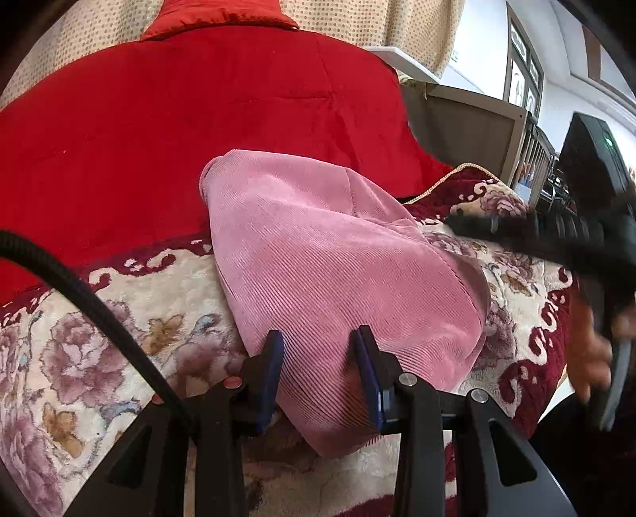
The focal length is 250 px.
When the spot at pixel x=305, y=326 and the spot at pixel x=411, y=438 are compared by distance to the camera, the closer is the spot at pixel x=411, y=438.
The spot at pixel x=404, y=158 and the spot at pixel x=142, y=310 differ in depth, and the closer of them is the spot at pixel x=142, y=310.
The camera is separated from the spot at pixel x=384, y=400 by 2.7 inches.
A straight line from the spot at pixel x=411, y=438 to the spot at pixel x=142, y=310 would be 10.6 inches long.
The real-world distance between the spot at pixel x=384, y=400 and the spot at pixel x=305, y=326 is approximately 2.5 inches.
The distance from the camera to the spot at pixel x=225, y=358 is 7.1 inches.
